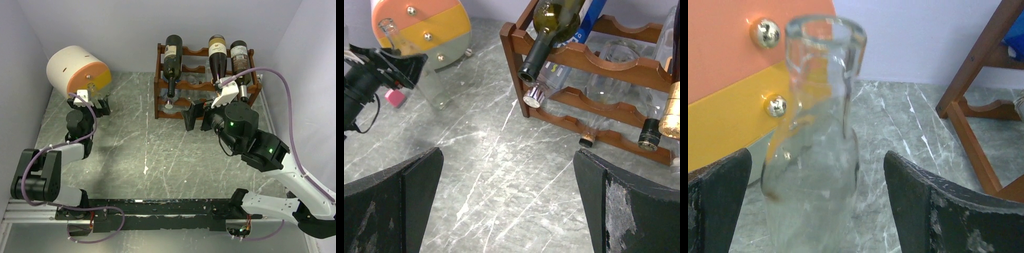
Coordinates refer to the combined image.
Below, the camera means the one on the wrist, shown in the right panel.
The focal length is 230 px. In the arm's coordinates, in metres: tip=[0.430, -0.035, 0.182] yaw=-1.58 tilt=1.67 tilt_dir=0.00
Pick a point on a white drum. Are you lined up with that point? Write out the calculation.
White drum: pixel (693, 79)
Where the gripper would land if it went straight down: (807, 242)
Error right in the image: about -0.089 m
Error up in the image: about 0.040 m
Image right, in the arm's axes = (cos(yaw), sin(yaw)) = (cos(-1.58), sin(-1.58)) = (-0.009, -1.000)
Image up, in the arm's axes = (-sin(yaw), cos(yaw)) = (1.000, -0.009)
Move = error right * image right + error up * image up = -0.089 * (-0.009, -1.000) + 0.040 * (1.000, -0.009) = (0.041, 0.089) m
Target = tip + move = (0.430, -0.035) + (0.041, 0.089) = (0.471, 0.054) m
Length of the move = sqrt(0.041^2 + 0.089^2) = 0.098 m
Lined up (within 0.02 m)? 0.098 >= 0.02, so no
